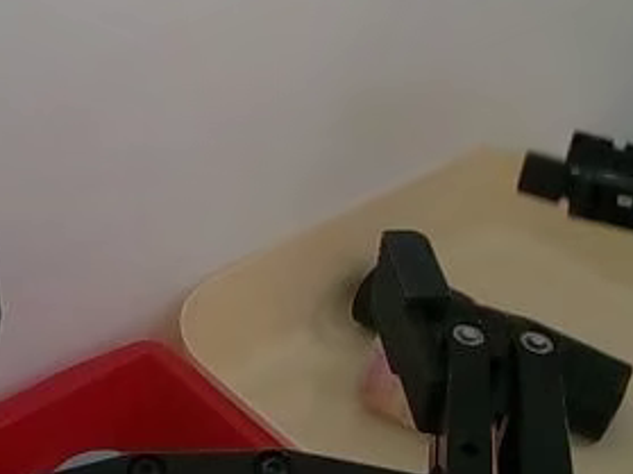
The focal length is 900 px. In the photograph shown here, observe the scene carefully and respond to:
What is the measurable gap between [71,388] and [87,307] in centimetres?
4.5

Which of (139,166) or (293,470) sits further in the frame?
(139,166)

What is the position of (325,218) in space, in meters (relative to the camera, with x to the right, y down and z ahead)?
(0.004, -0.013, 0.612)

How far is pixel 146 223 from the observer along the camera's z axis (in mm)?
480

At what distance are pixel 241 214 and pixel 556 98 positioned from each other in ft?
1.196

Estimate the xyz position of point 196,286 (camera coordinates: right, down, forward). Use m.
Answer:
(-0.073, 0.030, 0.535)

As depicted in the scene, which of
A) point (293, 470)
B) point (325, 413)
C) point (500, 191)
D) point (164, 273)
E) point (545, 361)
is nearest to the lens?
point (293, 470)

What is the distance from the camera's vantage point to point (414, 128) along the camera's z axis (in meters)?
0.640

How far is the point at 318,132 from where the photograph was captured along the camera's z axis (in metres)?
0.557

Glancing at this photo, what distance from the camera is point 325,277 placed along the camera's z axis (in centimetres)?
62.4

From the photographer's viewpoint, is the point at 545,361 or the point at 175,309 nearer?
the point at 545,361

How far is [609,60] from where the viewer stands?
0.829 m

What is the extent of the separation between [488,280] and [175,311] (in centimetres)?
24.8

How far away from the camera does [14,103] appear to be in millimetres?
377

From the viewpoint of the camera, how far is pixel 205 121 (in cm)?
47.6

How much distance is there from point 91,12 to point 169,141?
3.75 inches

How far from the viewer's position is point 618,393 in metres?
0.557
